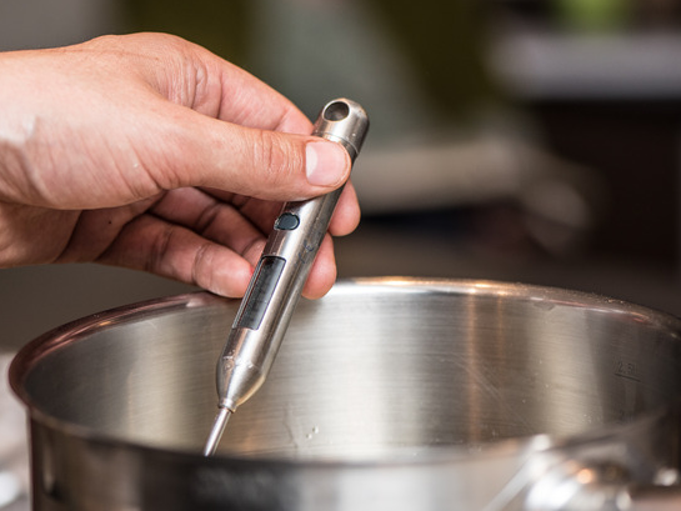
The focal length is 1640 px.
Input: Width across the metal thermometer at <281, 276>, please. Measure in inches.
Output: Something like 0.7 in.
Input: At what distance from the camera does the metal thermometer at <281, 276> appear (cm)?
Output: Depth: 61.4 cm.
